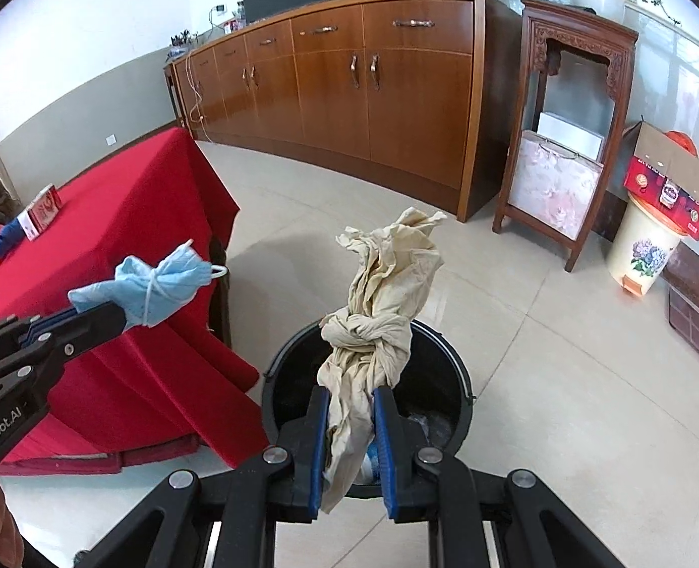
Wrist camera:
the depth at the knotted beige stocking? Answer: 12.8 cm.
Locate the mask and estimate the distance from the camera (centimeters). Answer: [159, 288], 13.1 cm
